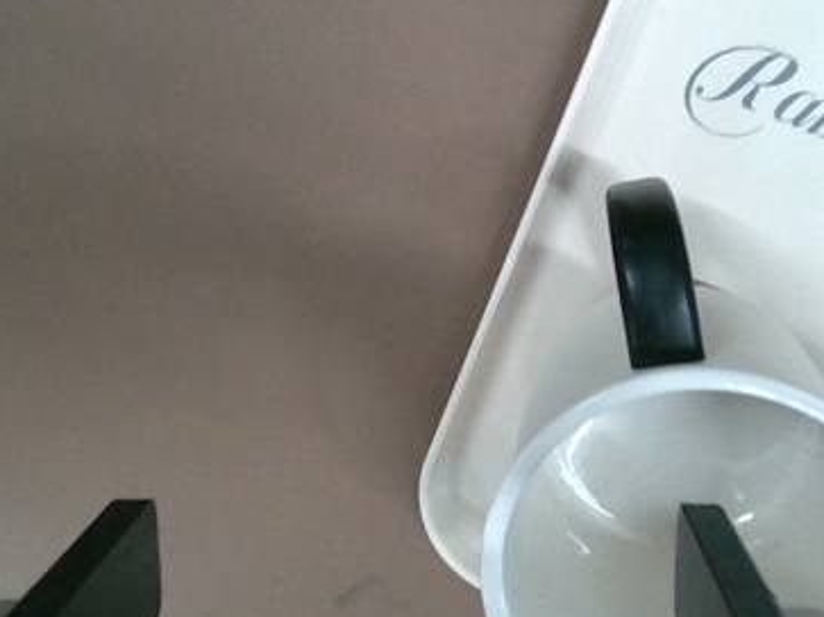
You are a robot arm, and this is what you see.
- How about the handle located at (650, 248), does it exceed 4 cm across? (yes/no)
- no
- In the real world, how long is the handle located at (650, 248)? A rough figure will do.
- 4 cm
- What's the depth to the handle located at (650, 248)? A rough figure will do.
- 19 cm
